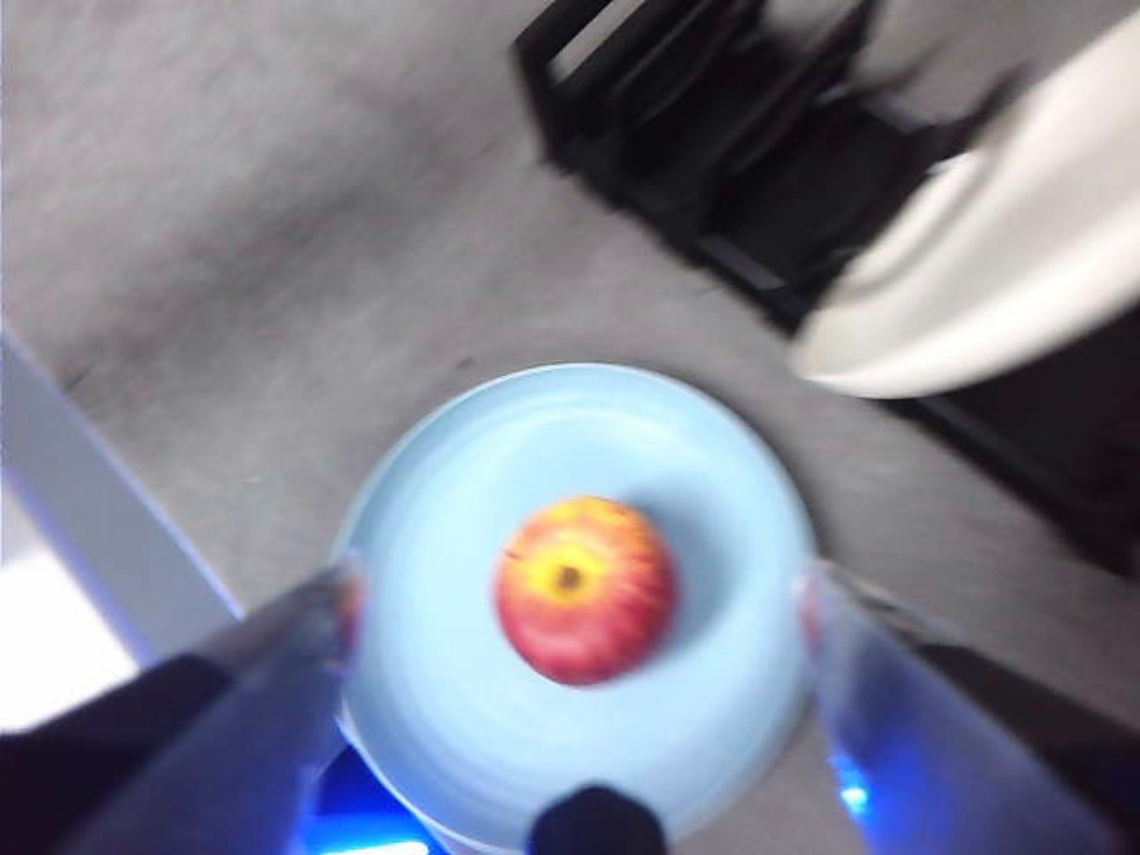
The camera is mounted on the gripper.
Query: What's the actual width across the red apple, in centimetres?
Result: ~6.4 cm.
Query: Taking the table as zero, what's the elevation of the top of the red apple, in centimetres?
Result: ~7.0 cm.
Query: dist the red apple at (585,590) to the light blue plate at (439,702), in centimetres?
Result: ~10.1 cm.
